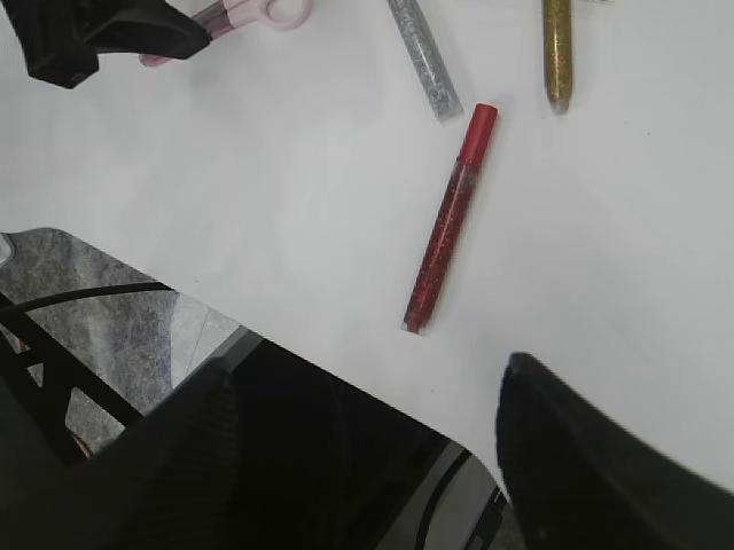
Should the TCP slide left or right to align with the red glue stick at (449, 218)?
right
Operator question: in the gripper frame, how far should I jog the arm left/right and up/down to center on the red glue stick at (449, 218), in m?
right by 0.050 m / down by 0.036 m
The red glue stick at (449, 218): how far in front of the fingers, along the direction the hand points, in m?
roughly 0.185 m
